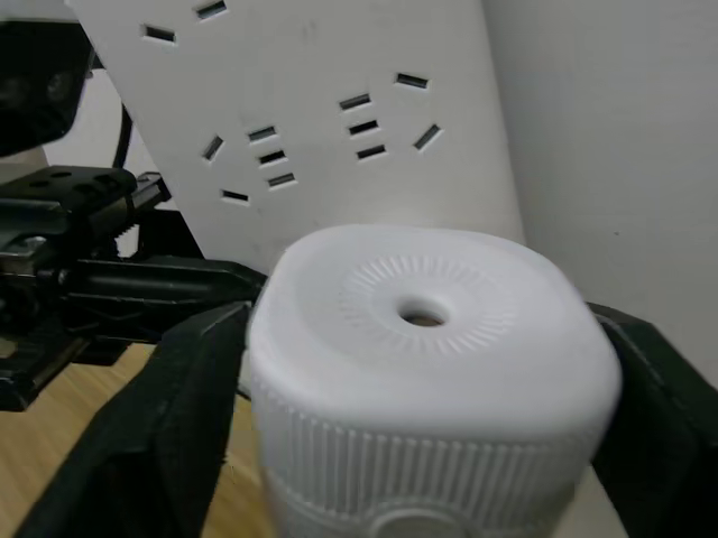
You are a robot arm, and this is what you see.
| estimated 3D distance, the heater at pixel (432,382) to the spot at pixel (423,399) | 0.3 cm |
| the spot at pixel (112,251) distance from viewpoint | 13.8 cm |
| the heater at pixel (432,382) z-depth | 6.1 cm |
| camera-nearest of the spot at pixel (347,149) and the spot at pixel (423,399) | The spot at pixel (423,399) |
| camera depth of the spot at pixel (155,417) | 5.9 cm |
